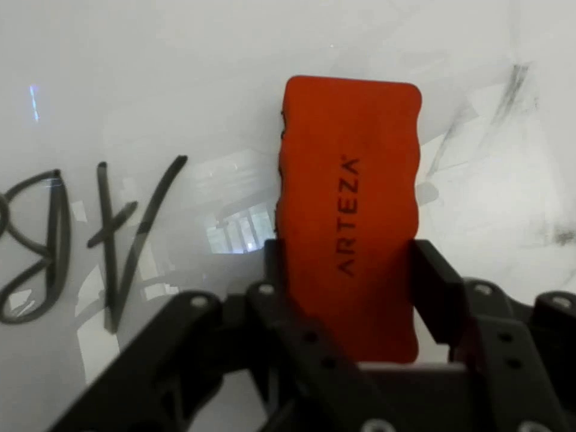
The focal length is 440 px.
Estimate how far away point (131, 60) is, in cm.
20.2
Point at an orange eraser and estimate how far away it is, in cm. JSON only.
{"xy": [352, 198], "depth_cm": 16.5}
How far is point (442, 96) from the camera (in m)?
0.203
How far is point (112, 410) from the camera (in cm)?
8.2
